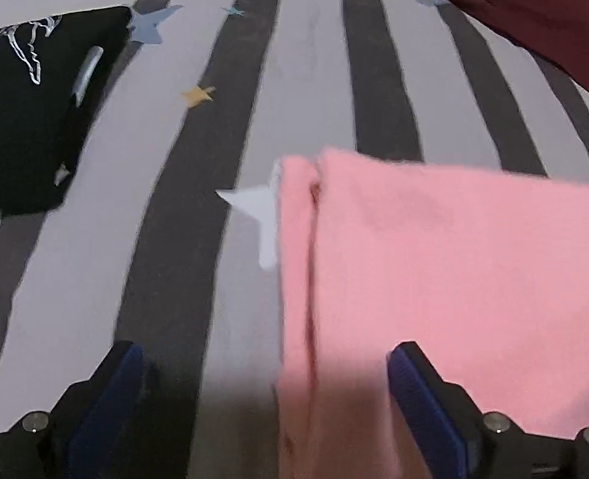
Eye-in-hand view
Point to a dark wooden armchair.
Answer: not in the image
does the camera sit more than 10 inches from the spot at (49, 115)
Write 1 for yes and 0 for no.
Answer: 0
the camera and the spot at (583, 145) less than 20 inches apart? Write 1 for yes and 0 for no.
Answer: 1
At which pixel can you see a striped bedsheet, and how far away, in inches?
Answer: (180, 233), 6.6 inches
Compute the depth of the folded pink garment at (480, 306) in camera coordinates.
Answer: around 5.3 inches
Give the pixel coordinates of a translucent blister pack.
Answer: no translucent blister pack in this image
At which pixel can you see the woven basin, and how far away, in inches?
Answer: woven basin not found
